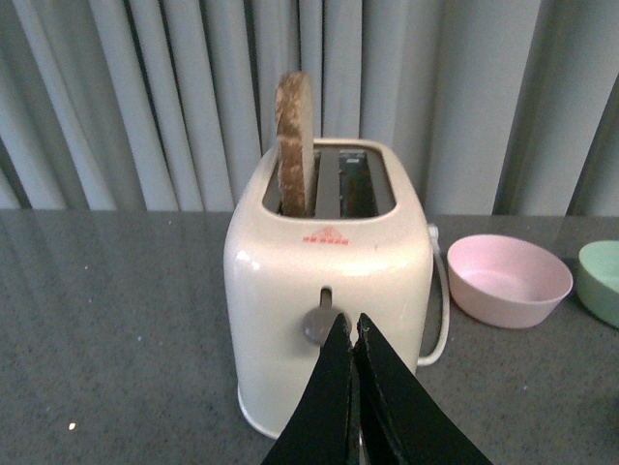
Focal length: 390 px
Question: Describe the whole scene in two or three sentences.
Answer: A white toaster with a slice of bread sticking out of one slot stands on a dark, speckled surface. A pink bowl and a green bowl sit to its right, and a pale grey curtain hangs behind. The dark tip of a gripper reaches in from the bottom of the view.

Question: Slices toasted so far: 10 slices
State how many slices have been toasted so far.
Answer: 10 slices

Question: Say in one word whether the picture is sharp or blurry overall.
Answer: Sharp

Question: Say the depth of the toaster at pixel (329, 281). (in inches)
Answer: approx. 7.6in

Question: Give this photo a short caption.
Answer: Toaster with bread on a speckled surface

